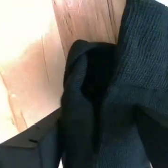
1. What vertical correction in the tool frame aligns the tool tip with the black knitted cloth at pixel (142,70)? Reply in plain English.
It's 3.1 cm up.
2. The black knitted cloth at pixel (142,70) on the left side of the tool? True or false?
False
